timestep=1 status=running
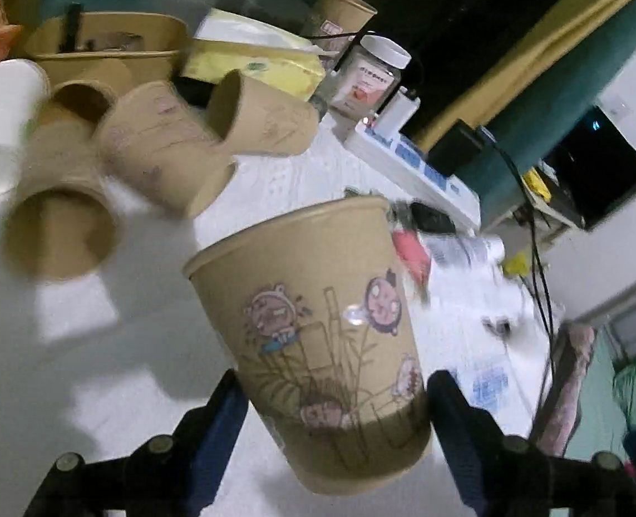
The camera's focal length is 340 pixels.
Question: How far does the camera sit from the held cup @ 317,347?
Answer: 8.6 centimetres

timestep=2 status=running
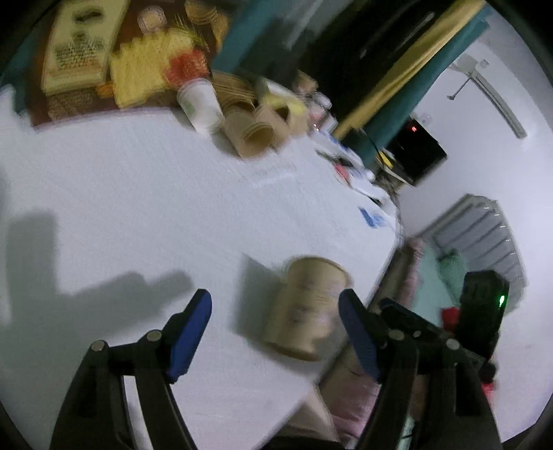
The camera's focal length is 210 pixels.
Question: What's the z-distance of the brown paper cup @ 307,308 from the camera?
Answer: 17.7 centimetres

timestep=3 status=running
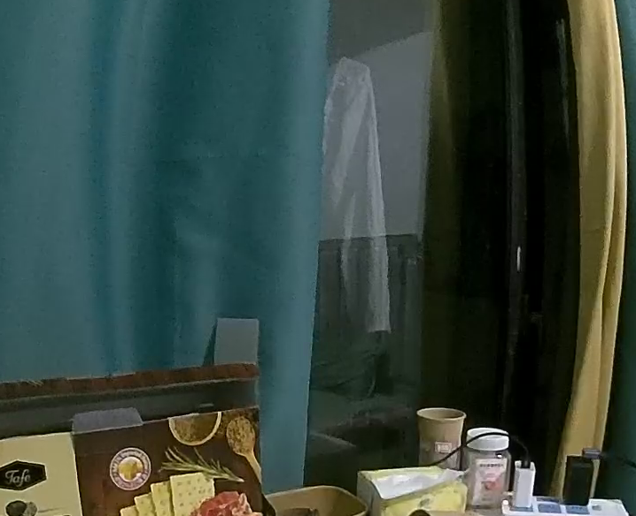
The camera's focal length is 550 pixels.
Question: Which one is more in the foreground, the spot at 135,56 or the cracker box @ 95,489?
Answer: The cracker box @ 95,489

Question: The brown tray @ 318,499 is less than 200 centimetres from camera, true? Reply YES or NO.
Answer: YES

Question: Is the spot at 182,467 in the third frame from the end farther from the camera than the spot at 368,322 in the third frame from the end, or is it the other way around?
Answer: The spot at 368,322 in the third frame from the end

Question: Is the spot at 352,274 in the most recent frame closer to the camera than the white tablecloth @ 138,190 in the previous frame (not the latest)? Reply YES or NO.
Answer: NO

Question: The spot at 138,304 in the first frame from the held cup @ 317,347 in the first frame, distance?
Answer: 14.6 centimetres

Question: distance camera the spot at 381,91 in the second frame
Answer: 76.1 centimetres

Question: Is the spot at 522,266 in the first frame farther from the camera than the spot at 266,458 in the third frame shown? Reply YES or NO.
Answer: YES

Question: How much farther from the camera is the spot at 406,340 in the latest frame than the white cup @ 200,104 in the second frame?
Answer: 119.4 centimetres

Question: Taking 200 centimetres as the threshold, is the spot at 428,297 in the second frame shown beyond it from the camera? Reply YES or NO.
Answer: NO

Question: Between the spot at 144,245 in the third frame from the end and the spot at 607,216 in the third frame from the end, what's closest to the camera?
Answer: The spot at 144,245 in the third frame from the end

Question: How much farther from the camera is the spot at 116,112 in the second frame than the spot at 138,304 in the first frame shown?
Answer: 6.3 centimetres

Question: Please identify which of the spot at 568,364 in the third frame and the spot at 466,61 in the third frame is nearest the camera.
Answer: The spot at 568,364 in the third frame

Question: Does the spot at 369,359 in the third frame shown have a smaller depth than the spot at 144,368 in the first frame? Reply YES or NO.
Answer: NO

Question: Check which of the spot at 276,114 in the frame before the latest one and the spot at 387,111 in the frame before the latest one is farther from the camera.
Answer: The spot at 387,111 in the frame before the latest one

